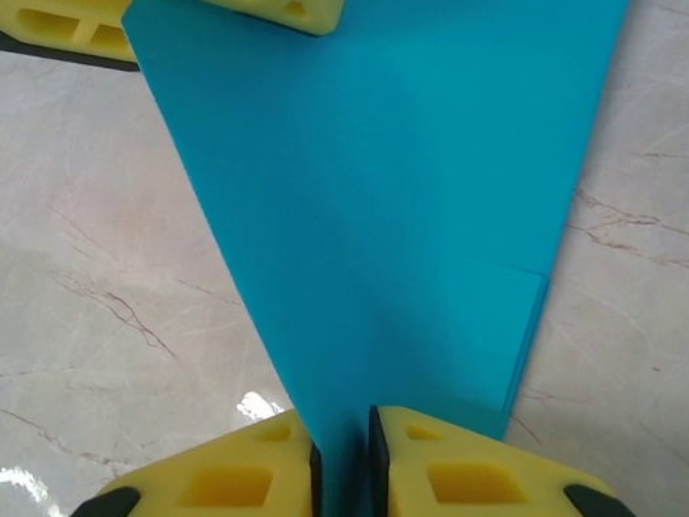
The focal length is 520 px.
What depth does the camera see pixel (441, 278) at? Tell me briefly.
In camera coordinates, pixel (441, 278) has a depth of 98 millimetres.
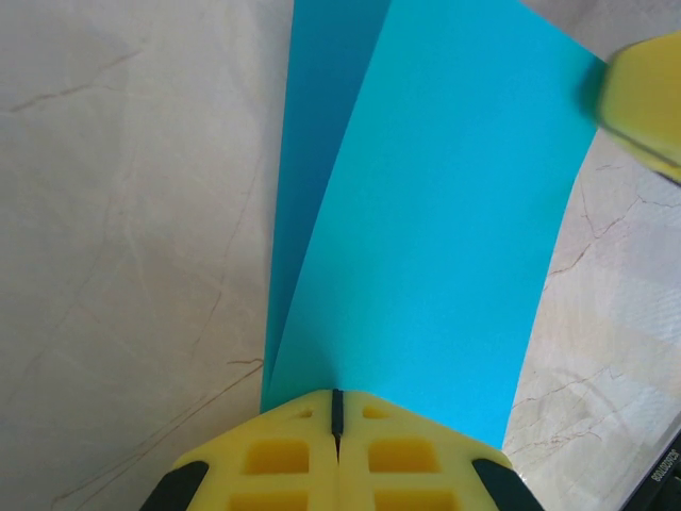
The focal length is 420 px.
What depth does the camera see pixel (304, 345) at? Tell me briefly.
In camera coordinates, pixel (304, 345) has a depth of 83 millimetres.
